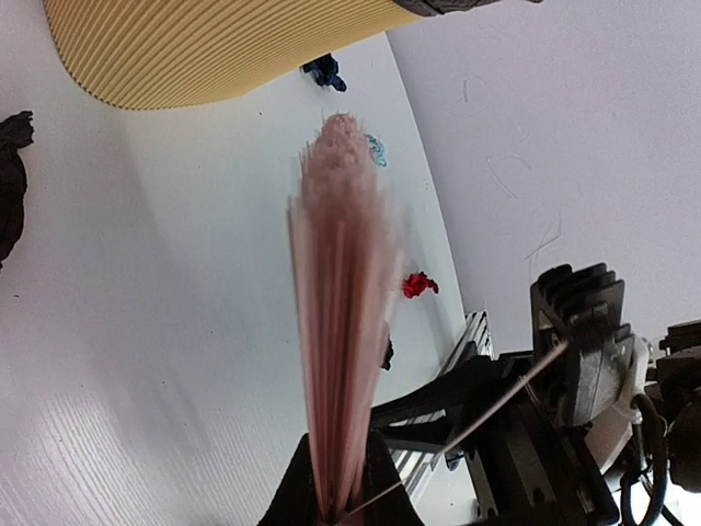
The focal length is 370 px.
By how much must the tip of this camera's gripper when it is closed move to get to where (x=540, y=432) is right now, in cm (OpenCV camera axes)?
(8.8, 2.4, 4.2)

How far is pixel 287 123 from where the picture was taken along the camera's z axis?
34.3 centimetres

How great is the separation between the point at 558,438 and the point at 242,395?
19.7 cm

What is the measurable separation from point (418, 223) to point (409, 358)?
222mm

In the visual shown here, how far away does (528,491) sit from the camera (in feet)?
0.40

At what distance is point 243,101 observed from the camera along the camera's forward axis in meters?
0.29

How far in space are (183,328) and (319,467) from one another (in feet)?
0.56

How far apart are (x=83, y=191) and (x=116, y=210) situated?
0.02 meters

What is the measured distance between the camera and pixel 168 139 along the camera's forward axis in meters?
0.23

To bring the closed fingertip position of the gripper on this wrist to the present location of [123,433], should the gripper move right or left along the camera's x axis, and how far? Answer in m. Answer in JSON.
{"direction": "left", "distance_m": 0.118}

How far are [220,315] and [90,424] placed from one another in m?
0.11

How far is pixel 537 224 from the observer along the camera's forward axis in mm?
644

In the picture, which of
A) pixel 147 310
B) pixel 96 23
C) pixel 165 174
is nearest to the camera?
pixel 96 23

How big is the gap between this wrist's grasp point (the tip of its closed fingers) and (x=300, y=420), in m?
0.21

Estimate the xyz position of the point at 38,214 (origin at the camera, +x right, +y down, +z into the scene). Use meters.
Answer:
(-0.156, -0.022, 0.148)

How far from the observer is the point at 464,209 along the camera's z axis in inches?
28.03

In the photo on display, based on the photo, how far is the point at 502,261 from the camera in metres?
0.69

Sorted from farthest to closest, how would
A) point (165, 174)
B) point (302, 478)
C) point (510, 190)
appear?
point (510, 190)
point (165, 174)
point (302, 478)

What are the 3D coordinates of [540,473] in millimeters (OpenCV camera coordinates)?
(81, 88, 119)

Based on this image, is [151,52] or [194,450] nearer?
[151,52]

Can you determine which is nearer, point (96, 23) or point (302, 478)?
point (302, 478)

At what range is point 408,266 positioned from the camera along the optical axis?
0.51m

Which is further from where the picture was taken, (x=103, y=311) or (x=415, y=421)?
(x=415, y=421)

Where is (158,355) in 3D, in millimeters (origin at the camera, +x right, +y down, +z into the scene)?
(-106, 58, 196)

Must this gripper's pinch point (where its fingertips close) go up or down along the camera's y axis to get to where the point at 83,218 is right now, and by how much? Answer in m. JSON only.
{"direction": "up", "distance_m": 0.074}

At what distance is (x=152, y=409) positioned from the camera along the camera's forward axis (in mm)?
184

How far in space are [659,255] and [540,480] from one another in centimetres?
66.8
